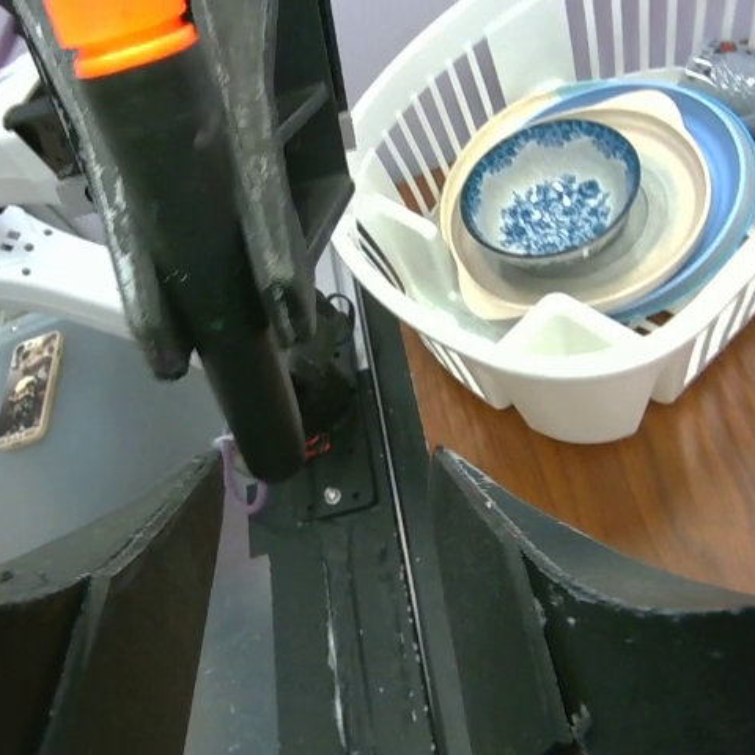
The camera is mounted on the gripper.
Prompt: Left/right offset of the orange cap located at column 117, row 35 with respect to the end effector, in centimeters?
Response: Left 2.4 cm

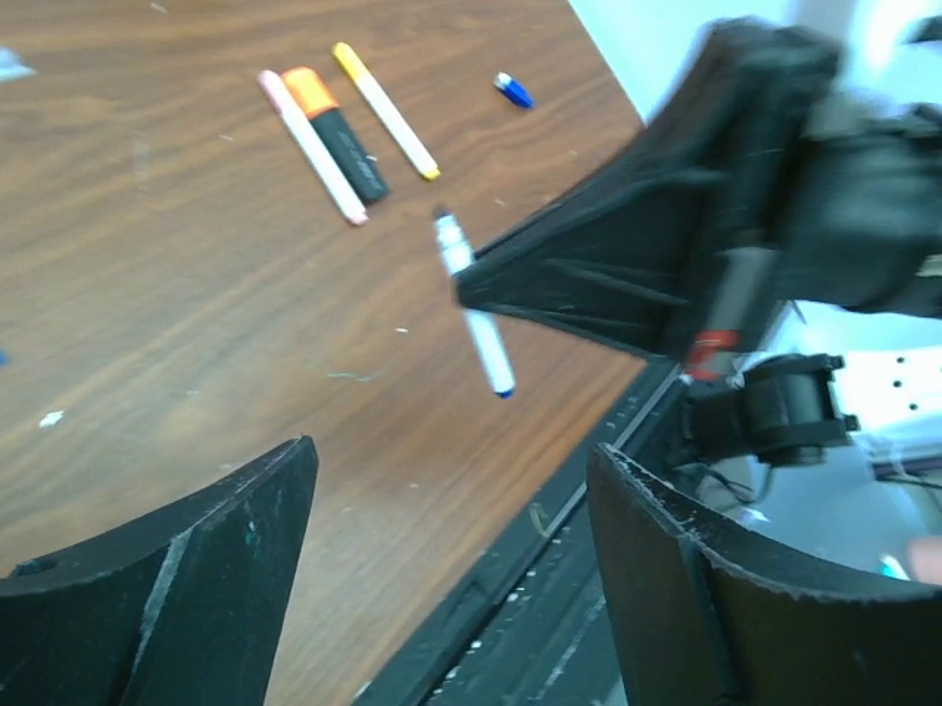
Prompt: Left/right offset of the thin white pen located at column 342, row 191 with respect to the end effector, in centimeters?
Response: Left 9.0 cm

